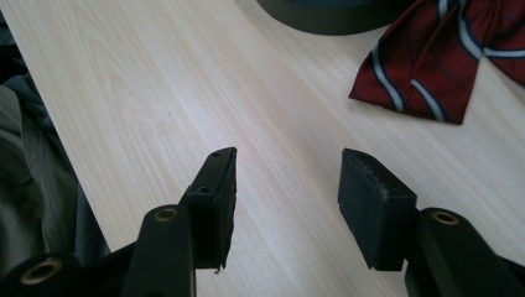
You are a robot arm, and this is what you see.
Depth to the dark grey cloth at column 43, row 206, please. ~28.6 cm
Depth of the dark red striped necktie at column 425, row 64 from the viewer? ~15.6 cm
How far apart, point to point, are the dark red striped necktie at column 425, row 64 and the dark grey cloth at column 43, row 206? ~37.0 cm
